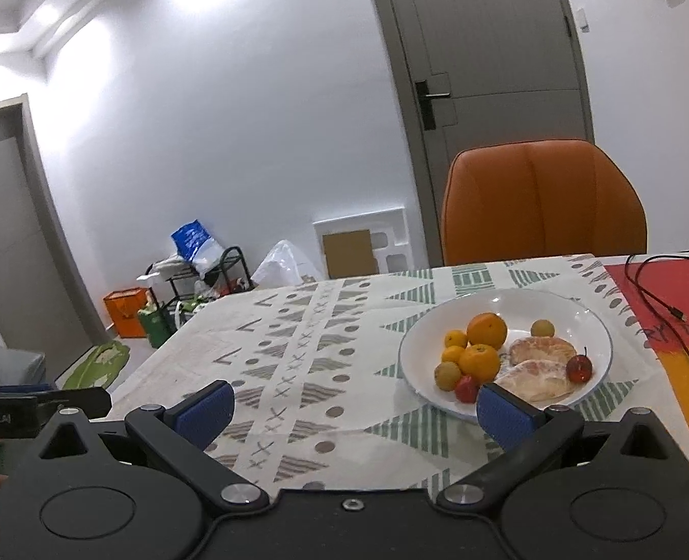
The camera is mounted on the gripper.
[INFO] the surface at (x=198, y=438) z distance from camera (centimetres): 10.2
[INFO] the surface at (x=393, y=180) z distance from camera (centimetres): 172.5
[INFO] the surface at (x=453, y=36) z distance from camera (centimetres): 137.3
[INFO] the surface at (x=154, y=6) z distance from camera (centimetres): 155.7
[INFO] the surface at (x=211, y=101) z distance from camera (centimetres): 174.7
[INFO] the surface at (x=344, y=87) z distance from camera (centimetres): 159.2
